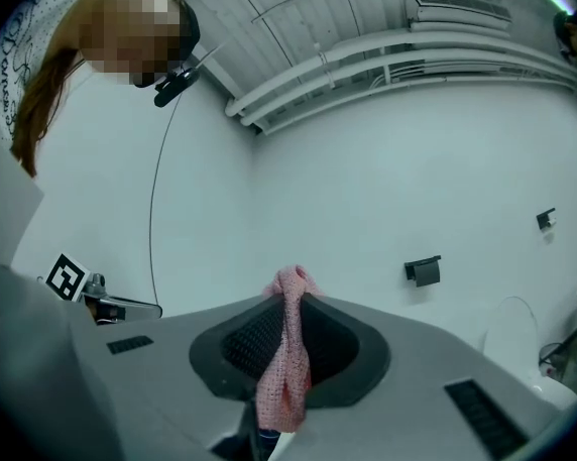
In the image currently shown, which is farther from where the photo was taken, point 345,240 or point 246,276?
point 246,276

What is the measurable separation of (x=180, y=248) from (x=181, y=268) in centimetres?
10.9

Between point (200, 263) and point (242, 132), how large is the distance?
1.385m

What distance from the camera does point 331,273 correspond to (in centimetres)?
90.8

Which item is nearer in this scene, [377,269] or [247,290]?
[377,269]

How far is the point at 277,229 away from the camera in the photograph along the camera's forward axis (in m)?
1.175

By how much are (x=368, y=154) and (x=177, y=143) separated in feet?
4.343

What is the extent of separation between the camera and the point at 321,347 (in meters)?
0.078

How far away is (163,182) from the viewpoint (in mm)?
702

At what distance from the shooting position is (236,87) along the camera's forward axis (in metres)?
1.057

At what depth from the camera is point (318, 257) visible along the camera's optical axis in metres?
0.971

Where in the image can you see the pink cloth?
[283,360]

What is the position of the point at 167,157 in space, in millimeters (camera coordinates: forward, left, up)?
(729, 734, 427)

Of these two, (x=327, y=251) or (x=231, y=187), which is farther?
(x=231, y=187)

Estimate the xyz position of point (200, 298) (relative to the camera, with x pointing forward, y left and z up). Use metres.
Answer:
(0.772, 0.500, -0.389)

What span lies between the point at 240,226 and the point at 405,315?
1.235 metres

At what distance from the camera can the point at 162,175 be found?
69.8 centimetres

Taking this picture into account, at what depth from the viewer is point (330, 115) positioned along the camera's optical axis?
1196mm
